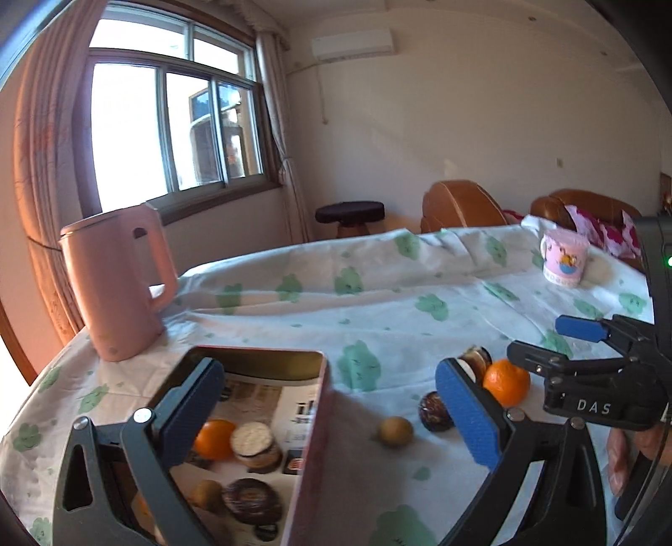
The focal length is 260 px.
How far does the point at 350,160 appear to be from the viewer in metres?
2.27

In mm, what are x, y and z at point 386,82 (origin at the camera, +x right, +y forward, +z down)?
(553, 1826, -1949)

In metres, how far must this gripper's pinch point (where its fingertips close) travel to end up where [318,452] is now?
0.08

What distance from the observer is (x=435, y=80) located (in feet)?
5.52

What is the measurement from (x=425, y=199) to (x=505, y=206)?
3.296ft

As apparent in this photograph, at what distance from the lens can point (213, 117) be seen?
140.7 cm

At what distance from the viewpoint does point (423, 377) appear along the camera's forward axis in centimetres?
22.7

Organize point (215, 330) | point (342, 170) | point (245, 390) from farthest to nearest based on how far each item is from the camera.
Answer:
1. point (342, 170)
2. point (215, 330)
3. point (245, 390)

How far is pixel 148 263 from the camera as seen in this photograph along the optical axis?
3.331ft

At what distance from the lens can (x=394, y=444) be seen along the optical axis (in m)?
0.16

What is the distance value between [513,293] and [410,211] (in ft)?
7.29

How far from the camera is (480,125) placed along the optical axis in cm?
177.0

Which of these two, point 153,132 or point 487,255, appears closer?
point 487,255

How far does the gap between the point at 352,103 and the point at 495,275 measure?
2.39 metres

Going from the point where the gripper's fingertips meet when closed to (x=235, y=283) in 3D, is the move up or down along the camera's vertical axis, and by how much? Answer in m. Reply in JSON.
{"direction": "up", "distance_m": 0.041}

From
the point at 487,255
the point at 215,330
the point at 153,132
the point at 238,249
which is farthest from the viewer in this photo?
the point at 238,249

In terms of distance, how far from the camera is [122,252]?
27.6 cm

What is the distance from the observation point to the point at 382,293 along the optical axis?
0.38m

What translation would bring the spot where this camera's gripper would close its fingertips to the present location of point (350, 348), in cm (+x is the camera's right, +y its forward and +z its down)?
(2.5, 14.8, 3.3)

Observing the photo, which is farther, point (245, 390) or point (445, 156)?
point (445, 156)

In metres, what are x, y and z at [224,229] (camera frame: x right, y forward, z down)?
(-0.690, 1.570, -0.386)

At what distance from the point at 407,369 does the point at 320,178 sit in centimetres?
246.3

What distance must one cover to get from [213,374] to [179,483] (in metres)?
0.15

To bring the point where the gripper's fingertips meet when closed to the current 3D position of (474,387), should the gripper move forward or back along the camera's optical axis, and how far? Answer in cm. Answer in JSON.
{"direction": "back", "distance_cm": 5.2}

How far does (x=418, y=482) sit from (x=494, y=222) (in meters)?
1.32

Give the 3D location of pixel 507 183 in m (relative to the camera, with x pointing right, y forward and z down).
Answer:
(1.777, 1.934, -1.028)

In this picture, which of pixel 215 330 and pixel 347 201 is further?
pixel 347 201
